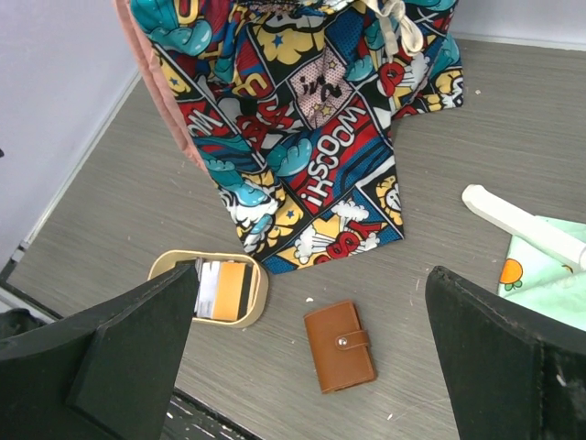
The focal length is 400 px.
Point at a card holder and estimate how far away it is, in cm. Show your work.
Pixel: (339, 341)
Edges: (330, 306), (350, 386)
Size in the image = √((350 − 330)² + (386 − 306)²) = 82 px
True size ≈ 10.3 cm
Distance = focal length × true size ÷ size in the image = 400 × 10.3 ÷ 82 = 50.2 cm
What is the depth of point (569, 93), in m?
0.58
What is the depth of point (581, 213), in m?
0.51
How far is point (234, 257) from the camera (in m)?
0.59
